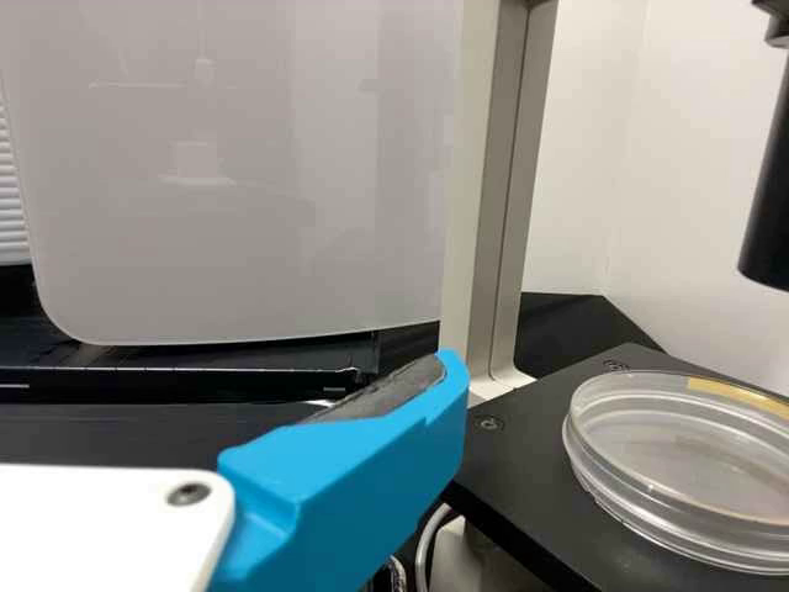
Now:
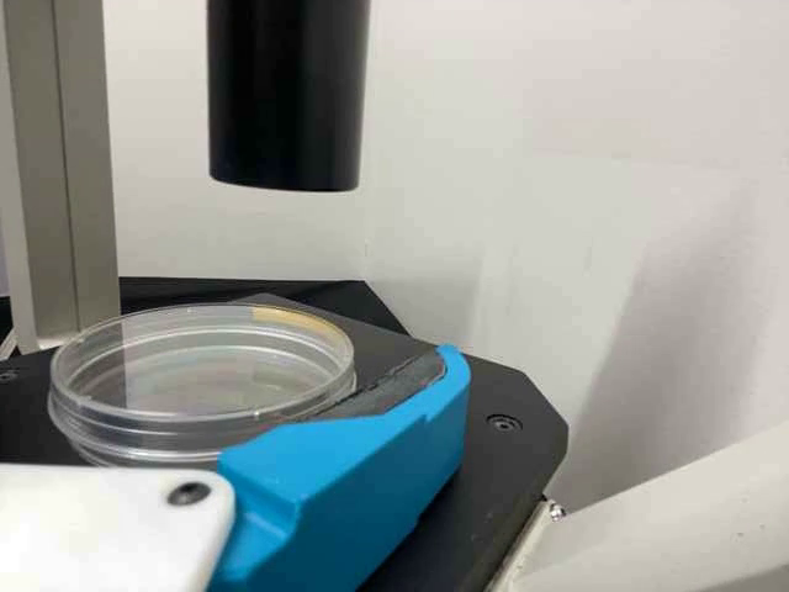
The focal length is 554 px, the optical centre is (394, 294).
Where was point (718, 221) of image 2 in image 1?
out of view
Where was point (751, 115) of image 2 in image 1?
out of view
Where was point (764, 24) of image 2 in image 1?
out of view
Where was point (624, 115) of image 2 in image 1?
out of view
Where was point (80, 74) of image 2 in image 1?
[524, 162]
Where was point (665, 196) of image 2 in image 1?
out of view
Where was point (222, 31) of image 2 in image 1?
[787, 158]
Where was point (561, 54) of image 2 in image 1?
out of view
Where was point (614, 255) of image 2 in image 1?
out of view
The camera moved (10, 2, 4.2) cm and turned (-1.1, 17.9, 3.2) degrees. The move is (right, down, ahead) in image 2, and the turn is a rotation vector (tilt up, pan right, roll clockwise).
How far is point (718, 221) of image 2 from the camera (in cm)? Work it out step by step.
In image 1: out of view, so can't triangulate
Estimated depth ≈ 28.4 cm
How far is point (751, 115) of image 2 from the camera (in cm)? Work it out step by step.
In image 1: out of view, so can't triangulate
Estimated depth ≈ 26.4 cm
